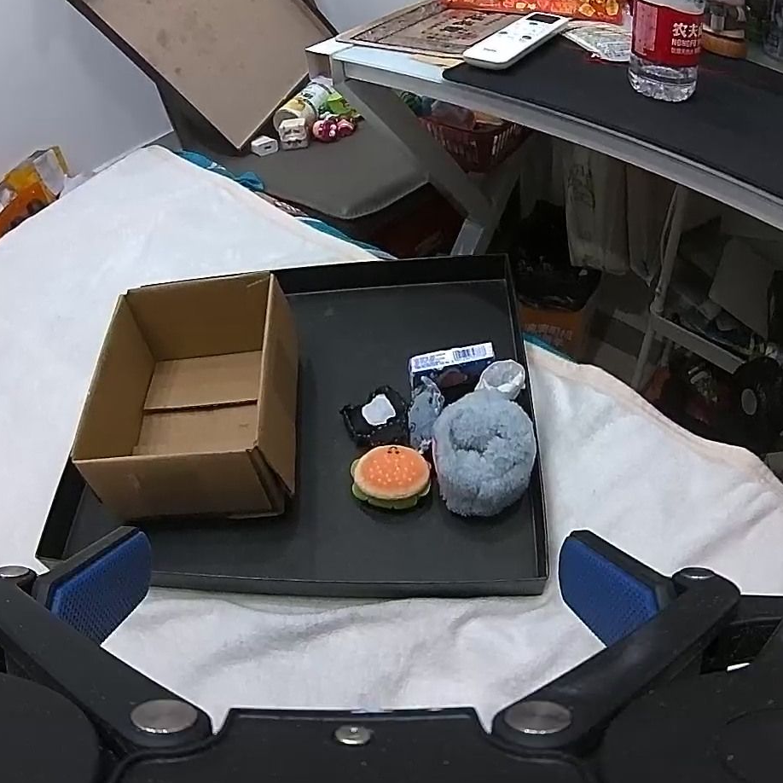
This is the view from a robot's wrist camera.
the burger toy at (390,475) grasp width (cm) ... 5.9
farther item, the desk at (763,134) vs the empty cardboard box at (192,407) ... empty cardboard box
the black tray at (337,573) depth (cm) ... 45.7
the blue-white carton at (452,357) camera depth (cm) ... 51.3
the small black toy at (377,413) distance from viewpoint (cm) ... 52.7
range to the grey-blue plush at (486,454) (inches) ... 17.5
